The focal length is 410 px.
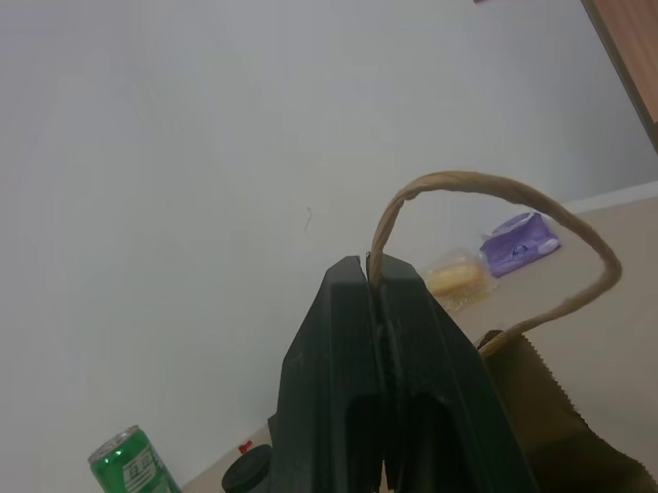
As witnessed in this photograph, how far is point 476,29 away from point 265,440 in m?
0.904

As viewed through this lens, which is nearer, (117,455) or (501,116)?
(117,455)

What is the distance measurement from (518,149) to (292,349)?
3.087 feet

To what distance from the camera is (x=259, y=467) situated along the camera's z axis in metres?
0.452

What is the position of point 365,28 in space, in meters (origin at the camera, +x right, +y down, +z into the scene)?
(0.071, -0.434, 0.798)

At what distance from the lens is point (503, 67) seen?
0.886 m

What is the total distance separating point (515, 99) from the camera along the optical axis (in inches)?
35.19

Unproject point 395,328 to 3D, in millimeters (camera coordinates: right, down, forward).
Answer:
(11, 13, 65)

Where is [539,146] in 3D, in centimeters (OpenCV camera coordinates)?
(47.0, -22.6, 90.4)

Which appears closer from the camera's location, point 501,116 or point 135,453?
point 135,453

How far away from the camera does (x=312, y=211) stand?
0.735 m

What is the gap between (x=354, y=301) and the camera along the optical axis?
0.236 ft

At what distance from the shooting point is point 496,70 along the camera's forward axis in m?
0.878

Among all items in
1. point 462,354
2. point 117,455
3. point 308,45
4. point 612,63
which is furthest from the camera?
point 612,63

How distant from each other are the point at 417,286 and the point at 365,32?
33.23 inches

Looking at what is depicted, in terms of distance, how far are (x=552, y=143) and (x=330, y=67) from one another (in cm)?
53.8

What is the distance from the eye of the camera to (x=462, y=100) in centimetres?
84.3

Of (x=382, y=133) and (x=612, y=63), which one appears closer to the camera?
(x=382, y=133)

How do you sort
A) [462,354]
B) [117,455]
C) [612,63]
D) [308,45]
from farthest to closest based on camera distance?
1. [612,63]
2. [308,45]
3. [117,455]
4. [462,354]

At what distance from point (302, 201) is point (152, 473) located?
46.7 cm

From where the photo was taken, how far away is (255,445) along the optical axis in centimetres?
59.2

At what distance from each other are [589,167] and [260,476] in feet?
3.192

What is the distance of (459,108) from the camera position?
83.9 centimetres
